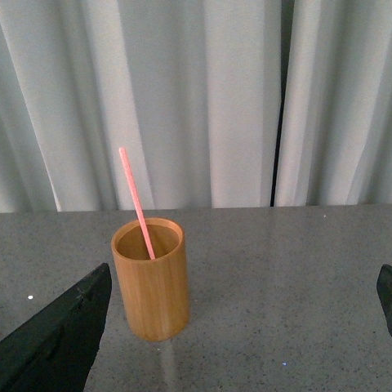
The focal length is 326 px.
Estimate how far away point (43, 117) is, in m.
0.552
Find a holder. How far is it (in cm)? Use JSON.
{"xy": [151, 278], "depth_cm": 34.0}
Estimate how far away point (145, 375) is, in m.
0.361
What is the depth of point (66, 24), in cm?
51.3
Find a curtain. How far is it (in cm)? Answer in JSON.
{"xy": [279, 106], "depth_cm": 58.7}
